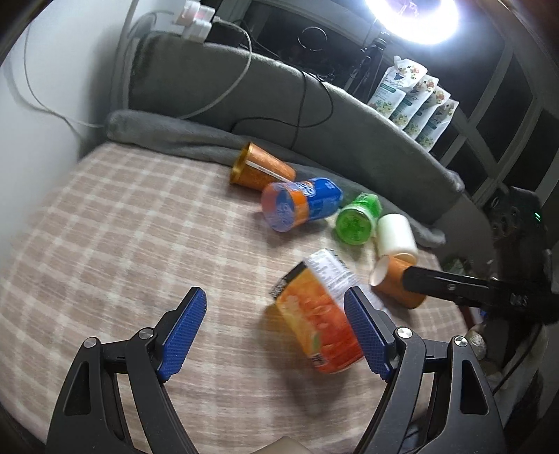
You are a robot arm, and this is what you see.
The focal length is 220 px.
Q1. how much behind the spot at pixel (107, 278) is the spot at pixel (273, 149)
Answer in metres.
A1. 0.207 m

Q2. What's the camera's distance to the grey padded headboard at (280, 94)? Answer in metres.
A2. 0.304 m

Q3. What's the depth of the spot at pixel (390, 196) in this frame? Answer in metres.
A3. 0.452 m

Q4. I'd like the distance from the camera to the spot at pixel (320, 69). Answer in metres.
A4. 0.406 m

